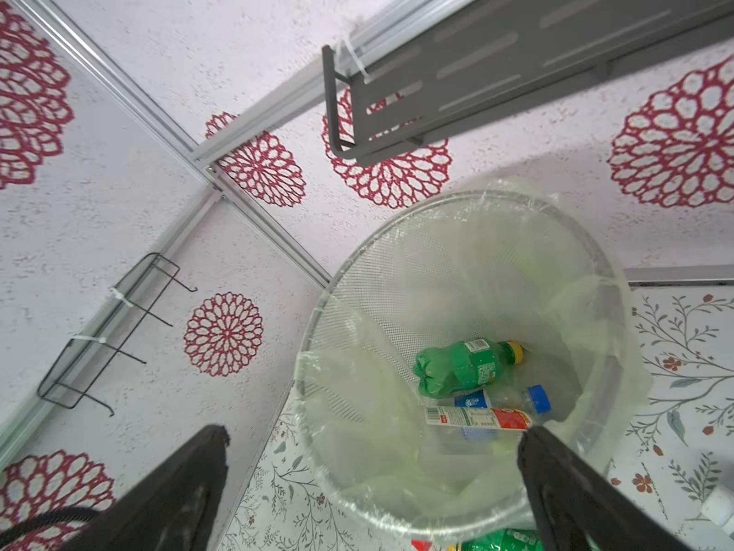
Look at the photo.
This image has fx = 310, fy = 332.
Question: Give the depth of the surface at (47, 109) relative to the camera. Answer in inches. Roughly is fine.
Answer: Approximately 19 inches.

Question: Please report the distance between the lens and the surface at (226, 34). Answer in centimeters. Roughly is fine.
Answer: About 41 centimeters from the camera.

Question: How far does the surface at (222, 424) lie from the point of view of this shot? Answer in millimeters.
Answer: It's 680 millimeters away.

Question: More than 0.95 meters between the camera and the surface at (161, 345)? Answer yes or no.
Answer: no

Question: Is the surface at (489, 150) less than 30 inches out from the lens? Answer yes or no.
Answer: yes

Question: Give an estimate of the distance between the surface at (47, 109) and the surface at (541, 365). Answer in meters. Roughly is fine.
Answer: My estimate is 0.83 meters.

